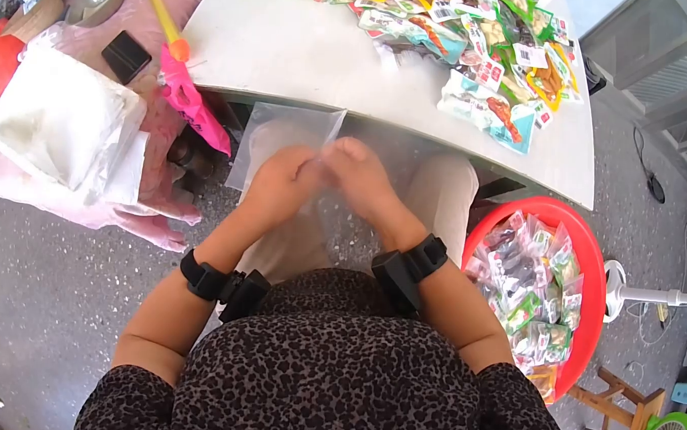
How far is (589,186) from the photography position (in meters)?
0.46

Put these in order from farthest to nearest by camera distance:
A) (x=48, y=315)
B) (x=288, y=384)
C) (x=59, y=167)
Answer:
1. (x=48, y=315)
2. (x=59, y=167)
3. (x=288, y=384)

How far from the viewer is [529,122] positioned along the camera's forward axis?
0.43 m

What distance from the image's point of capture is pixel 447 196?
0.46 meters

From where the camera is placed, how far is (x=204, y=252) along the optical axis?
0.30 meters

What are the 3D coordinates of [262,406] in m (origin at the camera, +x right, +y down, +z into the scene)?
(-0.053, 0.127, 0.173)

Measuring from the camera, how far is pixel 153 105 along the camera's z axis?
494 millimetres

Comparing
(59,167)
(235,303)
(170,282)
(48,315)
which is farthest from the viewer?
(48,315)

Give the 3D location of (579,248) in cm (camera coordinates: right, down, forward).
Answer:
(76.8, 7.9, 78.3)

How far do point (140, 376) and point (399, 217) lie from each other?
0.30 meters

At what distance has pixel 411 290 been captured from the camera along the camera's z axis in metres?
0.33

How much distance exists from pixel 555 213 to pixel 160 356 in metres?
1.03

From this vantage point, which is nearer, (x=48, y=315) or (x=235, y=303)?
(x=235, y=303)

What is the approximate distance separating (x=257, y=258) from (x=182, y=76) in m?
0.32

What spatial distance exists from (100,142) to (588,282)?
129.4 cm

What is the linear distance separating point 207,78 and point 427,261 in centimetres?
41.7

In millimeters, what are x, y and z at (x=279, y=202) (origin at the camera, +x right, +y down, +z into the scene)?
(-66, -13, 314)

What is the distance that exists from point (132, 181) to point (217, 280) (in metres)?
0.31

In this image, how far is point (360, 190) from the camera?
336mm

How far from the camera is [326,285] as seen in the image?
0.39 metres

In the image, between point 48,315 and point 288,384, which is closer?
point 288,384

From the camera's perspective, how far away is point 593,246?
2.468 feet

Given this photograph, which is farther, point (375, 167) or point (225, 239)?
point (375, 167)
